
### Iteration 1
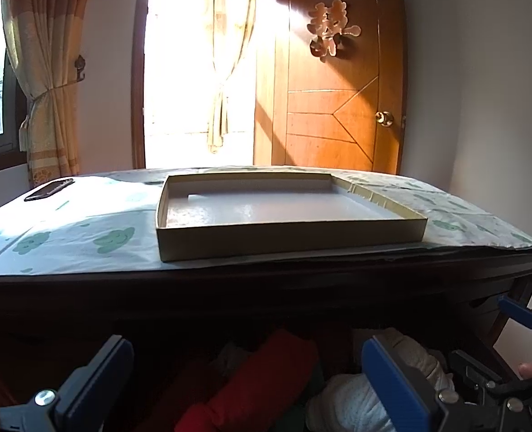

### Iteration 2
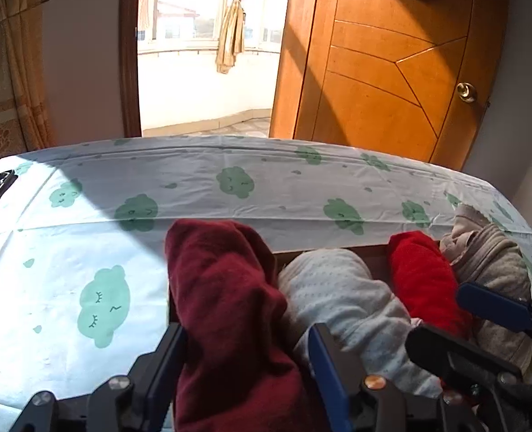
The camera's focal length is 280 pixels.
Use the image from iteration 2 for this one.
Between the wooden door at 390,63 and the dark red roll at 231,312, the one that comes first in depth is the dark red roll.
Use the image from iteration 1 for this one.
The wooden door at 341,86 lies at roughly 91.3cm from the camera.
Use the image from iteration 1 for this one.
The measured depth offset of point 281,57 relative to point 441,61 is 43.1cm.
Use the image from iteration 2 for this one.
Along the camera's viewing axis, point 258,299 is 11.3cm out.
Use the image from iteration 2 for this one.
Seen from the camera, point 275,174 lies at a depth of 32.5cm.
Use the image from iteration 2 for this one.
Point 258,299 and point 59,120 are 89.7cm apart.
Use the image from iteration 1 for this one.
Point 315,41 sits 93.1cm from the camera.
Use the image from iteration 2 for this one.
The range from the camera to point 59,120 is 64.8cm.
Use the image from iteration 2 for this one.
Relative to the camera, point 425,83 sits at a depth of 69.6cm.
